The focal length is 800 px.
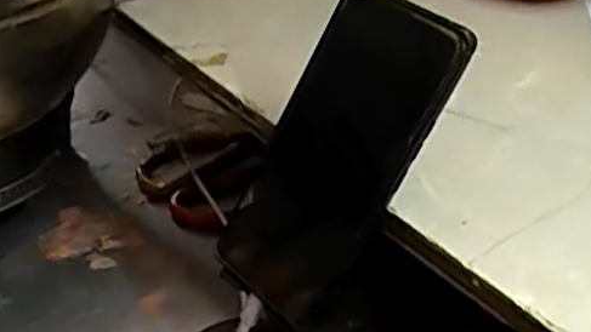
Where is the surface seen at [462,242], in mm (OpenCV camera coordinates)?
(76, 35, 372)

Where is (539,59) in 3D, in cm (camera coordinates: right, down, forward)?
(14.7, -6.4, 49.4)

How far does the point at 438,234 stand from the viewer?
37.8 centimetres

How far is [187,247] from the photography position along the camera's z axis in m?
0.54

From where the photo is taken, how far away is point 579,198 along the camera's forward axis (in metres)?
0.40

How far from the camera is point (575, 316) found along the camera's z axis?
33.8 cm

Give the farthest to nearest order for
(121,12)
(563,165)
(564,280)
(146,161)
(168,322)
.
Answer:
(146,161) → (121,12) → (168,322) → (563,165) → (564,280)

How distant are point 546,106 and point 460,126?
57 millimetres

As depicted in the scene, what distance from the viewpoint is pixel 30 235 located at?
544 millimetres

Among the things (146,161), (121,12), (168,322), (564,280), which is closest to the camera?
(564,280)

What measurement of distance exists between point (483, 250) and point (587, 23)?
0.24 metres

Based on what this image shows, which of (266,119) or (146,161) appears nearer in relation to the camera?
(266,119)

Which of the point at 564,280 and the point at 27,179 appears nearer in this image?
the point at 564,280

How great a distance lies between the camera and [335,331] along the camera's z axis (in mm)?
473

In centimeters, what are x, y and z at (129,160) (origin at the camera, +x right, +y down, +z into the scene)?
(-12.9, -0.4, 61.8)

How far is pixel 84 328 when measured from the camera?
18.67 inches

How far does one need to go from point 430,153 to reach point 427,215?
0.04 metres

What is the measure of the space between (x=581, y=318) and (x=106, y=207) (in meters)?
0.35

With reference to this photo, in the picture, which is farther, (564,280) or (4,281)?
(4,281)

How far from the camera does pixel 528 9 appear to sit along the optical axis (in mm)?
561

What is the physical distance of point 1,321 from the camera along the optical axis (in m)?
0.48

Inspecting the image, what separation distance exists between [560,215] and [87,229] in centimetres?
32.0

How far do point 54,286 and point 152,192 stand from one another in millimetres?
113
